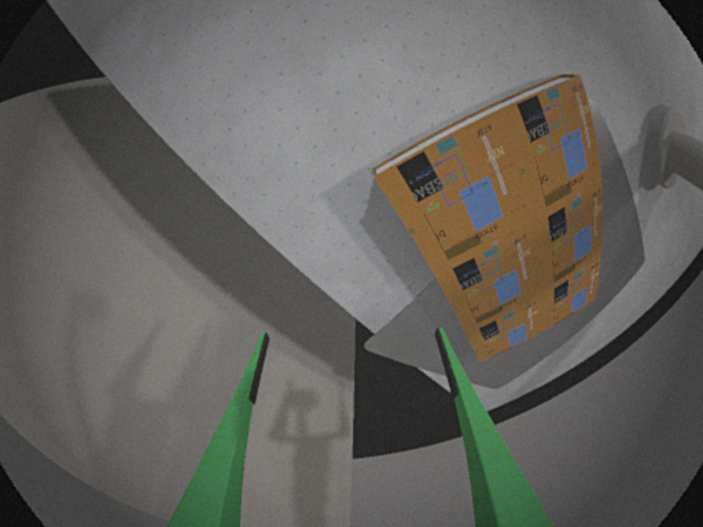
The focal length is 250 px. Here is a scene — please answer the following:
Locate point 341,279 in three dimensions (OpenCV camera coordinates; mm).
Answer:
(-8, 13, 200)

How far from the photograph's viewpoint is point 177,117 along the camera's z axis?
4.81 inches

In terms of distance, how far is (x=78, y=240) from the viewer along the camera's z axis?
259 millimetres

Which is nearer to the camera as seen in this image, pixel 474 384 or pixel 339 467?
pixel 474 384

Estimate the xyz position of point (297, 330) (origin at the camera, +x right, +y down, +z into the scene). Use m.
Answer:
(-0.147, 0.181, 0.655)

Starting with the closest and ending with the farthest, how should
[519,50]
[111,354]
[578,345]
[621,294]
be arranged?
1. [519,50]
2. [621,294]
3. [111,354]
4. [578,345]

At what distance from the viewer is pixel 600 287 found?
0.201 m

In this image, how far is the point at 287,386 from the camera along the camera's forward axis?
52.0 centimetres

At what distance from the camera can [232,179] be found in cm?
15.2

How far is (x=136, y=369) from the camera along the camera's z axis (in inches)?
10.77

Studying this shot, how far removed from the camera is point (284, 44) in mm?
101

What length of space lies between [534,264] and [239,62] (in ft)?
0.819

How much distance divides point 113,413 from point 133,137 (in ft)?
2.179

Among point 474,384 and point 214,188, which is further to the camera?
point 474,384

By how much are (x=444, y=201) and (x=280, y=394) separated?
527 mm

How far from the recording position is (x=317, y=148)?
14.1cm

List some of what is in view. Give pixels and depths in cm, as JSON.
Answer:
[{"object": "book", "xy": [507, 212], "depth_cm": 13.8}]

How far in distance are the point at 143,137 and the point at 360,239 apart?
0.746 metres
